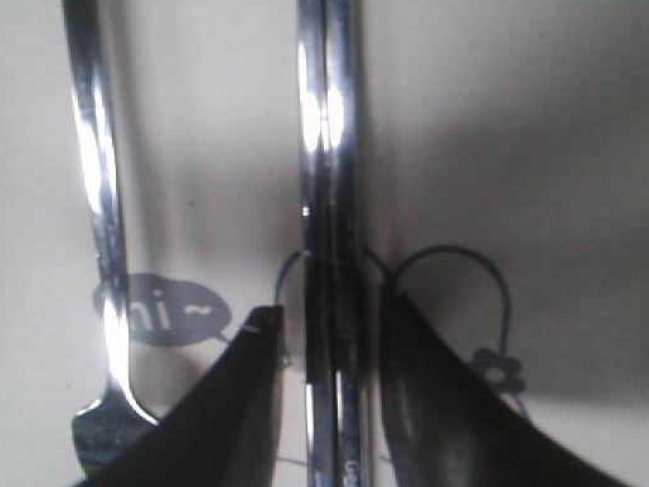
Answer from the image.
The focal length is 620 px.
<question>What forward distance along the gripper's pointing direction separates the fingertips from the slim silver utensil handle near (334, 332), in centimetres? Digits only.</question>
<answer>1.2</answer>
